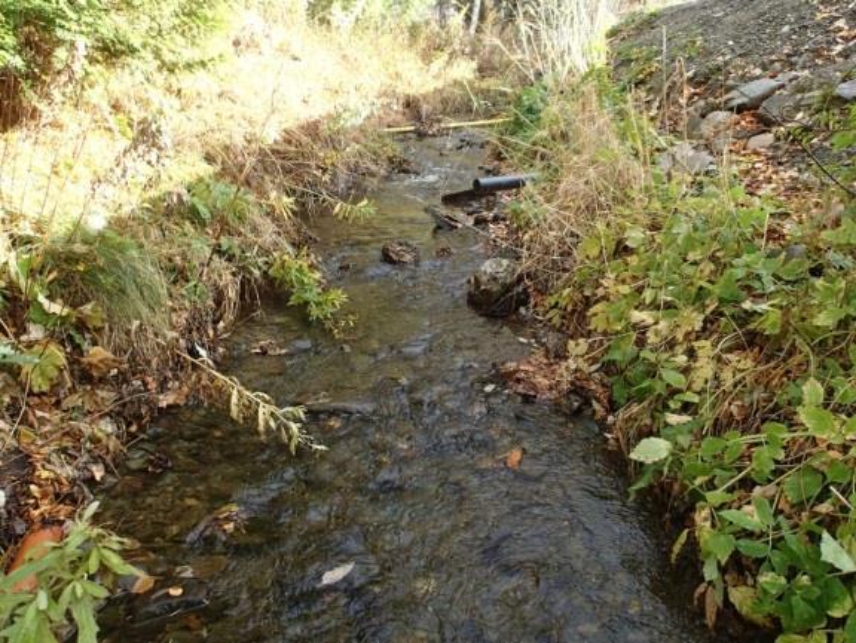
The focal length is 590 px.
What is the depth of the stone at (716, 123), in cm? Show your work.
Endpoints: (702, 139), (729, 111)
Actual span ≈ 28.2 cm
Span in pixels = √((729 − 702)² + (139 − 111)²) = 39 px
Depth = focal length × actual span / span in pixels = 590 × 28.2 / 39 = 426.6 cm
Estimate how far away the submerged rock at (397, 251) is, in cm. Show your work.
Endpoints: (380, 252), (418, 252)
Actual span ≈ 29.3 cm
Span in pixels = 418 − 380 = 38 px
Depth = focal length × actual span / span in pixels = 590 × 29.3 / 38 = 454.9 cm
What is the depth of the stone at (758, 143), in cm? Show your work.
Endpoints: (745, 146), (775, 139)
Actual span ≈ 20.2 cm
Span in pixels = √((775 − 745)² + (146 − 139)²) = 31 px
Depth = focal length × actual span / span in pixels = 590 × 20.2 / 31 = 384.5 cm
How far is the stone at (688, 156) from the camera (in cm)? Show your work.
Endpoints: (658, 155), (714, 160)
Actual span ≈ 35.6 cm
Span in pixels = √((714 − 658)² + (160 − 155)²) = 56 px
Depth = focal length × actual span / span in pixels = 590 × 35.6 / 56 = 375.1 cm
